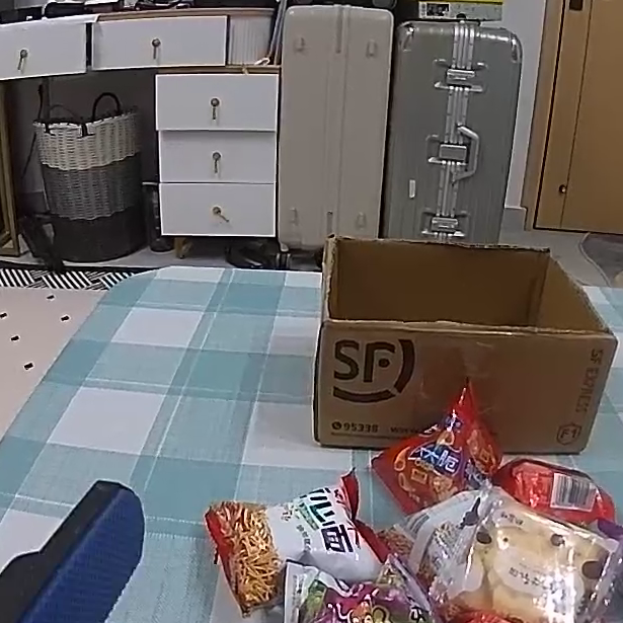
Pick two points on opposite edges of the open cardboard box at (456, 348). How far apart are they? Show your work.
Actual size ≈ 24.3 cm
Edges: (318, 341), (613, 358)
Apparent size = sqrt((613 - 318)^2 + (358 - 341)^2) = 295 px
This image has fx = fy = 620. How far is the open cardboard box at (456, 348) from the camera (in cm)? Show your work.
Distance from the camera = focal length * actual size / apparent size = 620 * 24.3 / 295 = 51.1 cm
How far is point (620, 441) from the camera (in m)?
0.567
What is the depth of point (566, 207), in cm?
273.2
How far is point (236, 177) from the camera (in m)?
2.043
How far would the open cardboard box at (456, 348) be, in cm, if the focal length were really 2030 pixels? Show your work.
Distance from the camera = focal length * actual size / apparent size = 2030 * 24.3 / 295 = 167.2 cm
